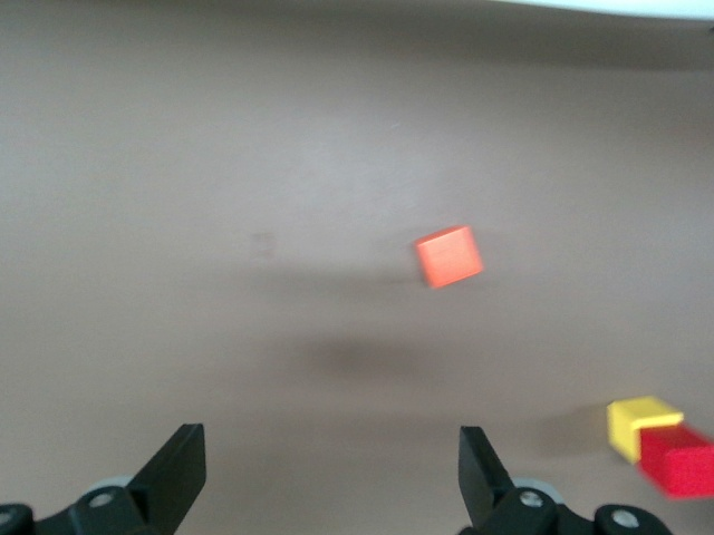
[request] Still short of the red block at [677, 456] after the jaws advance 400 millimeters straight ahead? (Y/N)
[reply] N
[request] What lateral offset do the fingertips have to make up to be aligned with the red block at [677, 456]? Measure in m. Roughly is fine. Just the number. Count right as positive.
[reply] 0.30
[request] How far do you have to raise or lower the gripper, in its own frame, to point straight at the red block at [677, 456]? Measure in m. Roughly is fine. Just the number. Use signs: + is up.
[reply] -0.13
